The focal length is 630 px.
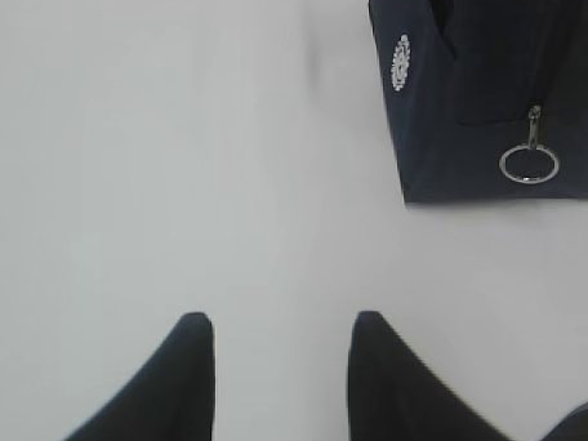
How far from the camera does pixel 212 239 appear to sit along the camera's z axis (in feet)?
1.20

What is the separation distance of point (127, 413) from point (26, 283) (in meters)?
0.30

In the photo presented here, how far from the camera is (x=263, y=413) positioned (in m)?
0.31

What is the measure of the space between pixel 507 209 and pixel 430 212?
4.4cm

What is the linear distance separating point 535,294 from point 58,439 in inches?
9.78

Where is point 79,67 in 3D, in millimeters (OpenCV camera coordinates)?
(-156, -111, 454)

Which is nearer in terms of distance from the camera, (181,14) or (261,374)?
(261,374)

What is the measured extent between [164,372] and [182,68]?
0.38 meters

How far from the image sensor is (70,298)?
0.34 m

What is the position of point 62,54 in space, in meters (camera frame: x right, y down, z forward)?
(-0.171, -0.123, 0.462)

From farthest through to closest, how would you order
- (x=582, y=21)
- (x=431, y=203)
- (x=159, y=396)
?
(x=431, y=203)
(x=582, y=21)
(x=159, y=396)

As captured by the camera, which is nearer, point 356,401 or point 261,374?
point 356,401

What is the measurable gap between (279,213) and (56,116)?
0.571 feet

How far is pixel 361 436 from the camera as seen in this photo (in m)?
0.11

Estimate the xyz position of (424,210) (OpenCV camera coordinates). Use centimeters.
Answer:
(7.6, -0.6, 37.3)

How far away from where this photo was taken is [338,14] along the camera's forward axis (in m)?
0.48

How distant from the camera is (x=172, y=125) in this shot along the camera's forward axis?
0.42 meters

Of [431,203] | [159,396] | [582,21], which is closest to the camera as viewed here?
[159,396]

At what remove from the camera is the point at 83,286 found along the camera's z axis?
0.35 m

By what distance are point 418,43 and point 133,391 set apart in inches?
10.84

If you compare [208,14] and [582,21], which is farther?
[208,14]

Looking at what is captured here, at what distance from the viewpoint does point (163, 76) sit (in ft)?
1.46

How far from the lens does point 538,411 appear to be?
0.30 meters
